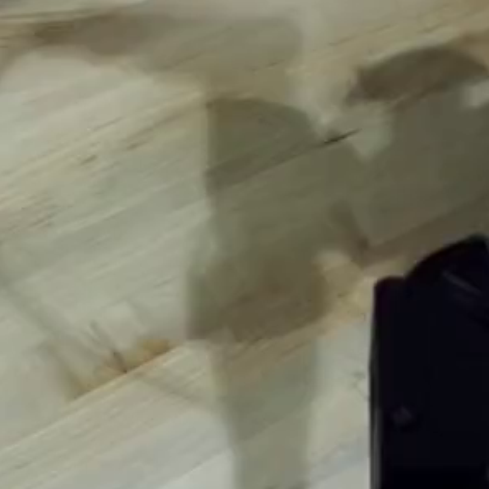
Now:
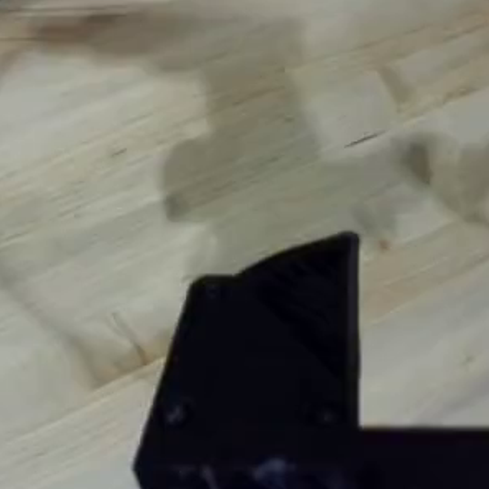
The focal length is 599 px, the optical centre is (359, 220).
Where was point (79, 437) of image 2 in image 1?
[61, 447]
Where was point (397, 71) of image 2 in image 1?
[371, 67]
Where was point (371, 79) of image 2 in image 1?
[344, 77]
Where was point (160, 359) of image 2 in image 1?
[142, 366]
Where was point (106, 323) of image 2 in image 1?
[83, 332]
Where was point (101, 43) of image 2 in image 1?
[66, 49]
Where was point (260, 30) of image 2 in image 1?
[229, 30]
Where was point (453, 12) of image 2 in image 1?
[426, 5]
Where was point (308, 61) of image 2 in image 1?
[280, 60]
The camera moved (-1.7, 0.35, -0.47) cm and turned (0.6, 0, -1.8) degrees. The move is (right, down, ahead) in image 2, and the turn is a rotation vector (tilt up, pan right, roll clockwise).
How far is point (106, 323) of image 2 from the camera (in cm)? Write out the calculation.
In image 1: (83, 332)
Lens distortion: small
With the camera's turn undone = (83, 332) rotated by (-0.6, 0, 1.8) degrees = (79, 330)
Shift in x = 79 - 106 = -27 px
Pixels from centre = 79 - 359 = -280 px
Depth = (focal length * move right - pixels from centre * move ahead) / shift = (599 * (-1.7) - (-280) * (-0.47)) / (-27) = (-1018.3 - 131.6) / (-27) = -1149.9 / (-27) = 42.6 cm
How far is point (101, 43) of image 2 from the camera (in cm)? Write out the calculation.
In image 1: (66, 49)
Lens distortion: small
With the camera's turn undone = (66, 49) rotated by (-0.6, 0, 1.8) degrees = (72, 47)
Shift in x = 72 - 101 = -29 px
Pixels from centre = 72 - 359 = -287 px
Depth = (focal length * move right - pixels from centre * move ahead) / shift = (599 * (-1.7) - (-287) * (-0.47)) / (-29) = (-1018.3 - 134.89) / (-29) = -1153.19 / (-29) = 39.8 cm
